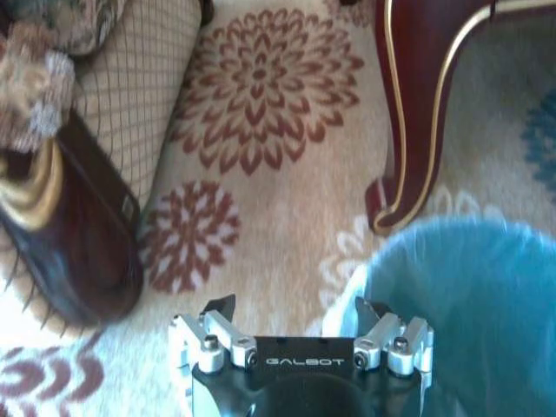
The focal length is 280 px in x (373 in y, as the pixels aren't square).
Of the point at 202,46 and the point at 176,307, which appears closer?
the point at 176,307

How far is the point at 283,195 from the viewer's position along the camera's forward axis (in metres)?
0.689

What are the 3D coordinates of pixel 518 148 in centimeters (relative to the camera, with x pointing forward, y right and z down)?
(65.7, 55.1, -10.7)

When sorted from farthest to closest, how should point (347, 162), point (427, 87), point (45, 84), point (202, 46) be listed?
point (202, 46) → point (347, 162) → point (427, 87) → point (45, 84)

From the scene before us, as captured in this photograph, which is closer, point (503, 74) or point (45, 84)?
point (45, 84)

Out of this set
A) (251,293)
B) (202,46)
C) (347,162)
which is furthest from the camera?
(202,46)

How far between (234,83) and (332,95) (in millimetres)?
311

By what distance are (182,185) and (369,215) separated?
1.535 feet

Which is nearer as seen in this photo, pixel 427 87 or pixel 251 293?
pixel 427 87

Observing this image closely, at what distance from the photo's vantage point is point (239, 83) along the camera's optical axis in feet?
2.937

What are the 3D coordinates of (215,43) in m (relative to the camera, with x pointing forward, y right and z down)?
(0.999, -0.236, -0.445)

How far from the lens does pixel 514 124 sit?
0.692 m

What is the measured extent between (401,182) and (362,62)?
1.616 feet

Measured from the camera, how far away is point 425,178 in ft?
1.633

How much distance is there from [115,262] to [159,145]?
0.281 m

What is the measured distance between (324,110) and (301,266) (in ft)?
1.233

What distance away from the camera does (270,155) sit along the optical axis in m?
0.751

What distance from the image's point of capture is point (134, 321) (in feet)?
1.905

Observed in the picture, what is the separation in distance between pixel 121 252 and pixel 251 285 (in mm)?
255

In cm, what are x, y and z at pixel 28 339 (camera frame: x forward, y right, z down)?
(45.3, -41.1, 15.7)

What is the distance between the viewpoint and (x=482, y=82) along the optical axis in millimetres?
772

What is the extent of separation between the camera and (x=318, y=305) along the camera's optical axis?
0.559 metres

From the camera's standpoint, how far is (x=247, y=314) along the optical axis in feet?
1.850
